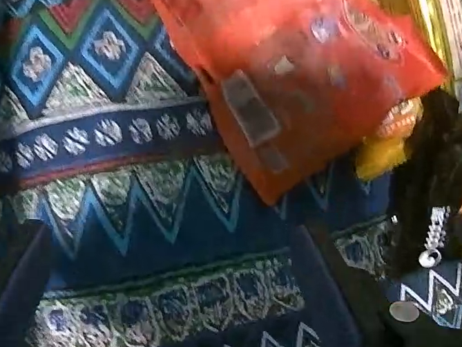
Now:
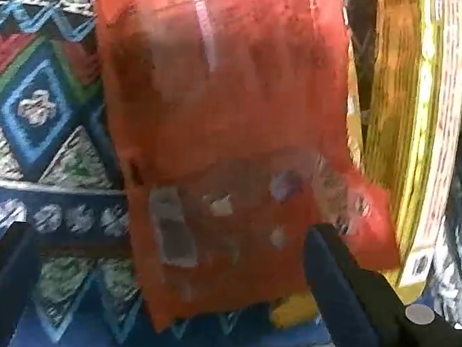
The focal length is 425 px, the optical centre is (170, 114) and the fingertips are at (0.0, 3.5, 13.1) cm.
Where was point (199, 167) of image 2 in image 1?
[253, 42]
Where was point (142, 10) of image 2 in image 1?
out of view
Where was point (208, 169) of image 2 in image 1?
[262, 41]
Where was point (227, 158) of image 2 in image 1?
[272, 26]
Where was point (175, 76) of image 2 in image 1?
out of view
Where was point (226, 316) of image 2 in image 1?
[318, 187]
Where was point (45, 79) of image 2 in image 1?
[110, 24]
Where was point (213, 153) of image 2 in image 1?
[261, 27]
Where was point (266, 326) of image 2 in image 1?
[356, 190]
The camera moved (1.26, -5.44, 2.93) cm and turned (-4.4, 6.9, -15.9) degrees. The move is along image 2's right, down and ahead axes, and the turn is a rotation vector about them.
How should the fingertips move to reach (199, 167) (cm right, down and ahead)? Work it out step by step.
Same point in image 1: (253, 42)
Lens distortion: small
Corrected for the turn = (253, 42) rotated by (4.4, -6.9, 15.9) degrees = (223, 29)
Parallax in y = 29 − 167 = -138 px
Pixels from centre = 29 − 114 = -85 px
Depth = (focal length × move down − pixels from centre × move ahead) / parallax = (425 × (-5.44) − (-85) × 2.93) / (-138) = (-2312 − (-249.05)) / (-138) = -2062.95 / (-138) = 14.9 cm
Right of the camera = (x − centre x) × depth / focal length = (199 − 170) × 14.9 / 425 = 1.0 cm
Down from the camera = (y − centre y) × depth / focal length = (167 − 114) × 14.9 / 425 = 1.9 cm
Offset = (right, down, depth) − fingertips = (1.0, 1.9, 14.9) − (0.0, 3.5, 13.1) = (1.0, -1.6, 1.8) cm
Would the fingertips close on that exact spot? no
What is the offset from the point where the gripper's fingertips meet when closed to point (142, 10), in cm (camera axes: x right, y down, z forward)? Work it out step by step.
Same point in image 1: out of view, so can't triangulate
Depth ≈ 16.3 cm
Right of the camera = (x − centre x) × depth / focal length = (142 − 170) × 16.3 / 425 = -1.1 cm
Down from the camera = (y − centre y) × depth / focal length = (10 − 114) × 16.3 / 425 = -4.0 cm
Offset = (right, down, depth) − fingertips = (-1.1, -4.0, 16.3) − (0.0, 3.5, 13.1) = (-1.1, -7.5, 3.2) cm
Would the fingertips close on that exact spot? no
